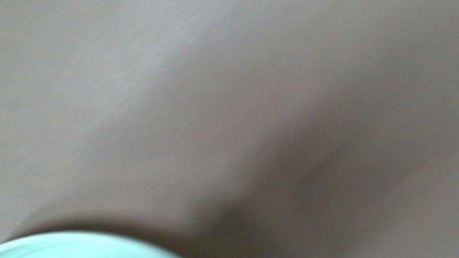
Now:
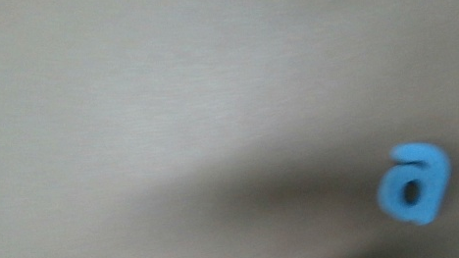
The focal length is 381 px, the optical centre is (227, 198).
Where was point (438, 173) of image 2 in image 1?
out of view
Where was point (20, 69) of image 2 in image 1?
out of view
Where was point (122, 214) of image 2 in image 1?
[447, 12]
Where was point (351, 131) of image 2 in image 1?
out of view
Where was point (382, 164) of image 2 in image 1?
out of view
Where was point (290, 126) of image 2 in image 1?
out of view
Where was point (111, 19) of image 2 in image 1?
out of view
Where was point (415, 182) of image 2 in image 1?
out of view
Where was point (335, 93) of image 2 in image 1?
out of view
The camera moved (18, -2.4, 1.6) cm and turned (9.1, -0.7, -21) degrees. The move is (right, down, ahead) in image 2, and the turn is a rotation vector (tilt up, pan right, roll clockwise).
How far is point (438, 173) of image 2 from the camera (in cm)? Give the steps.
Match in image 1: out of view, so can't triangulate
Depth ~ 16.0 cm
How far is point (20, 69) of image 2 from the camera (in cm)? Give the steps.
Match in image 1: out of view, so can't triangulate
Depth ~ 16.9 cm
